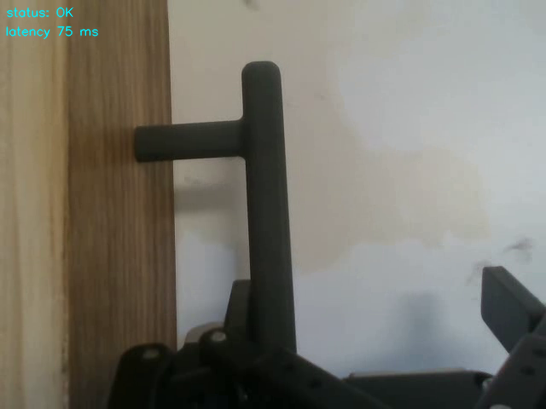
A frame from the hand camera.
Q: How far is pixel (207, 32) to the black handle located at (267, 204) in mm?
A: 132
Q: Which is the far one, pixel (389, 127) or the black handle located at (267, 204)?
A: pixel (389, 127)
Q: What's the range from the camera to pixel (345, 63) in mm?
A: 257
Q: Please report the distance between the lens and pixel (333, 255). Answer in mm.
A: 245
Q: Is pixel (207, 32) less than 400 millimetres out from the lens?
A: Yep
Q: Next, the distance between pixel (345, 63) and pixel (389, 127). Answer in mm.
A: 39
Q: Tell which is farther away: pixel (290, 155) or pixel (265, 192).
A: pixel (290, 155)
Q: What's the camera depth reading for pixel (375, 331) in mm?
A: 239
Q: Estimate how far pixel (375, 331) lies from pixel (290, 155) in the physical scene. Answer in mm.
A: 92
